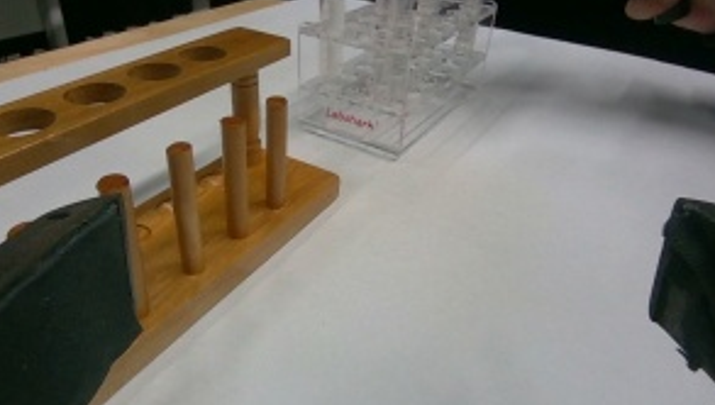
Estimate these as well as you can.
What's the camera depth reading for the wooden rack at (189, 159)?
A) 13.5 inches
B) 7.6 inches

B

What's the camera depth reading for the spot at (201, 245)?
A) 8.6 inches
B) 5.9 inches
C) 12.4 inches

A

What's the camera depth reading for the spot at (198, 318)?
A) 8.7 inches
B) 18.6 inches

A

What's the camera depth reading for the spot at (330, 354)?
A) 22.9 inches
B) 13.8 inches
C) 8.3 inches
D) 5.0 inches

C

